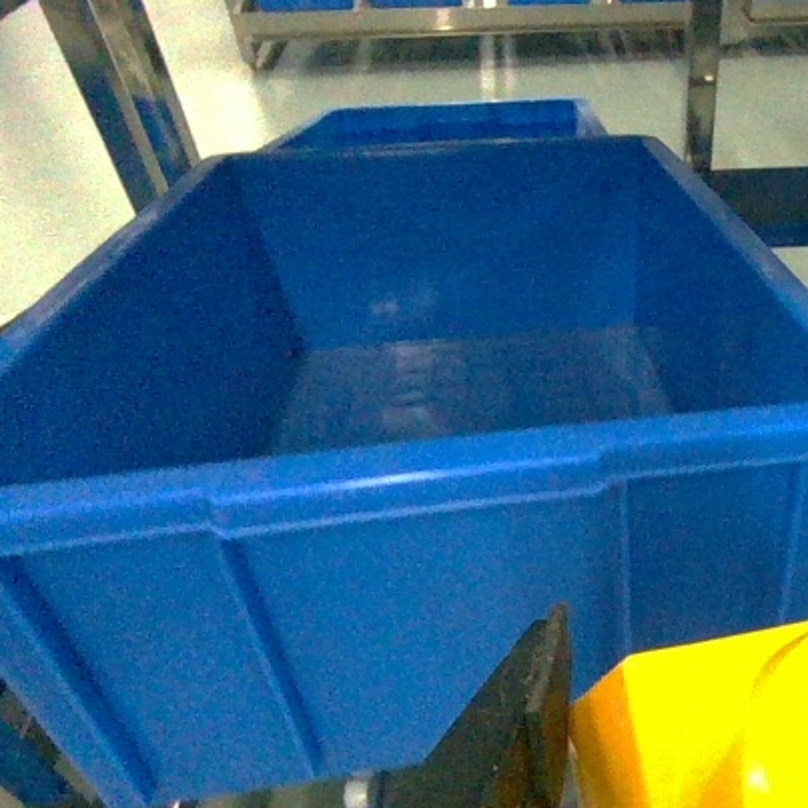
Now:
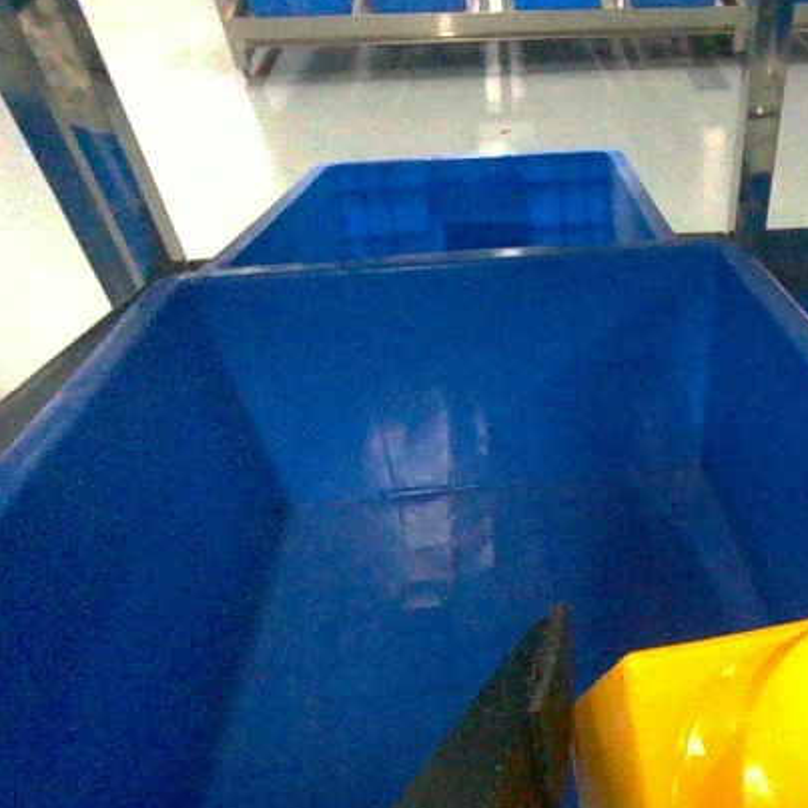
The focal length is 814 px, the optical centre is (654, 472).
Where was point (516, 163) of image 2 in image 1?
[495, 109]
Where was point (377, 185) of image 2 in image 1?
[376, 127]
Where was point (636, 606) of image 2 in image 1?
[575, 408]
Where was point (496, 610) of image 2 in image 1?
[466, 411]
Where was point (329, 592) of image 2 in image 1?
[337, 402]
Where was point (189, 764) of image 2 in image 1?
hidden
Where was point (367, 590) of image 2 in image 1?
[367, 401]
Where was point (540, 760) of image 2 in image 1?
on the gripper
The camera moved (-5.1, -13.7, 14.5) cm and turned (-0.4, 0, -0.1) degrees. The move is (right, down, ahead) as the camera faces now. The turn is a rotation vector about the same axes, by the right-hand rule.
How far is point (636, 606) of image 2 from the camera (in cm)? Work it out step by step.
Match in image 1: (575, 408)
Lens distortion: small
Corrected for the turn = (575, 408) rotated by (0.4, 0, 0.1) degrees = (575, 402)
Shift in y = 402 - 606 = -204 px
Pixels from centre = 402 - 472 = -70 px
Depth = (focal length * move down - pixels from centre * move ahead) / shift = (814 * (-13.7) - (-70) * 14.5) / (-204) = (-11151.8 - (-1015)) / (-204) = -10136.8 / (-204) = 49.7 cm
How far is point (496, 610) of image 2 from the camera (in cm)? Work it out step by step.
Match in image 1: (466, 411)
Lens distortion: small
Corrected for the turn = (466, 411) rotated by (0.4, 0, 0.1) degrees = (466, 405)
Shift in y = 405 - 610 = -205 px
Pixels from centre = 405 - 472 = -67 px
Depth = (focal length * move down - pixels from centre * move ahead) / shift = (814 * (-13.7) - (-67) * 14.5) / (-205) = (-11151.8 - (-971.5)) / (-205) = -10180.3 / (-205) = 49.7 cm
